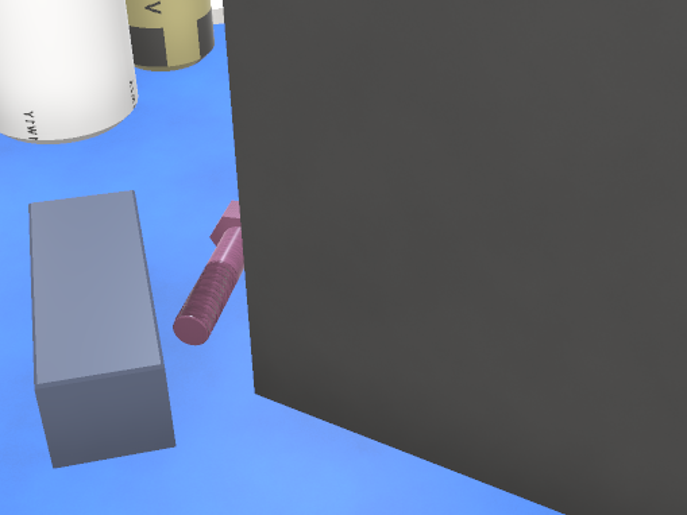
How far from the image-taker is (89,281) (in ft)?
1.488

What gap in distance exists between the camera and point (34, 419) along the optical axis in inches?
17.73

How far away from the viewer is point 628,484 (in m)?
0.381

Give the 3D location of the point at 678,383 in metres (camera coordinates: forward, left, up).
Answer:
(0.348, -0.104, -0.039)

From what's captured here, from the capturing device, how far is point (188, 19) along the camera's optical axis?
677 millimetres

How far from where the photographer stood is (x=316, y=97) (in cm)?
36.4

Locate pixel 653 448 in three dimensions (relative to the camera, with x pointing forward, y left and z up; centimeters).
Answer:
(36.7, -10.2, -6.3)

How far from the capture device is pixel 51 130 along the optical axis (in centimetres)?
61.4

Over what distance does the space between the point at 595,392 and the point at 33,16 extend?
1.166 ft

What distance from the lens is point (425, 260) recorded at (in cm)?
37.6

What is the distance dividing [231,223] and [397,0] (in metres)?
0.212

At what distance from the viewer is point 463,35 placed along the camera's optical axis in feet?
1.064
